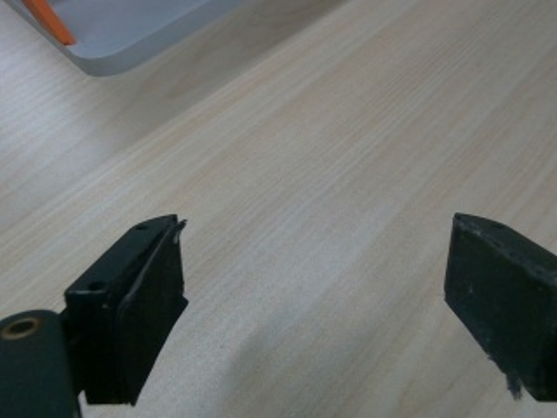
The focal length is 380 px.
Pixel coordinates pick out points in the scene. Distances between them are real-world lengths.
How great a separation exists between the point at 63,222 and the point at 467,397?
16.9cm

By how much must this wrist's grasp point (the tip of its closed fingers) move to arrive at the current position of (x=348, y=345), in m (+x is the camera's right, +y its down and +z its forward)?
(0.012, 0.038, 0.011)

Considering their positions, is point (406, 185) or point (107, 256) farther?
point (406, 185)

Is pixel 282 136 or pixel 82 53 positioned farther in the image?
pixel 82 53

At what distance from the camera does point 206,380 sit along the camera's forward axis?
124 millimetres

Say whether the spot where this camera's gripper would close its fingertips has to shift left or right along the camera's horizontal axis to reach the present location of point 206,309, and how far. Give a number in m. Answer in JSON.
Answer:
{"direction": "left", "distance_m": 0.038}

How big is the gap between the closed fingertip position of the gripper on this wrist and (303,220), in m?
0.040

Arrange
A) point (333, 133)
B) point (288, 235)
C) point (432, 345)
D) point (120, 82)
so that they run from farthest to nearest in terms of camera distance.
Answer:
point (120, 82)
point (333, 133)
point (288, 235)
point (432, 345)

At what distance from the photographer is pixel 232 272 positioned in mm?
144

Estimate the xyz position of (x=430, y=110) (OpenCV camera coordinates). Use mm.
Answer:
(73, -47, 178)

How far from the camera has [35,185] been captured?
0.181 metres

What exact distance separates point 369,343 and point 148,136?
14.1 centimetres

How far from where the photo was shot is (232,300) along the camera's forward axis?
13.8cm

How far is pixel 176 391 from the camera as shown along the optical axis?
12.3 cm

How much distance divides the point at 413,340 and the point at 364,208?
54 mm

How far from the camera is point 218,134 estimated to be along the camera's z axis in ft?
0.609

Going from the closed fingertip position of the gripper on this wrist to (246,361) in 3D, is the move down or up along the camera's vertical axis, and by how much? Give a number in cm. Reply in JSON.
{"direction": "down", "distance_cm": 4.3}

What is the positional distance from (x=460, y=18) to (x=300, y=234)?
6.63 inches

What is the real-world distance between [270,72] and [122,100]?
0.083m

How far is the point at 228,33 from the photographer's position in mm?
233

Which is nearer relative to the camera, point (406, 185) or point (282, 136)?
point (406, 185)

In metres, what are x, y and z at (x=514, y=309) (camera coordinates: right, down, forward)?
(0.046, 0.020, 0.073)

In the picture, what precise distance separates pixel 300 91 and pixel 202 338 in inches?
5.12

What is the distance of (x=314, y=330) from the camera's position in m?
0.128

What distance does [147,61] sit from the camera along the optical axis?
0.225 meters

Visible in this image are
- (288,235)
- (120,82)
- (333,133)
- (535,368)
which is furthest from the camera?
(120,82)

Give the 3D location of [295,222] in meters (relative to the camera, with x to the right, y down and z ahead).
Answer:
(0.007, 0.005, 0.153)
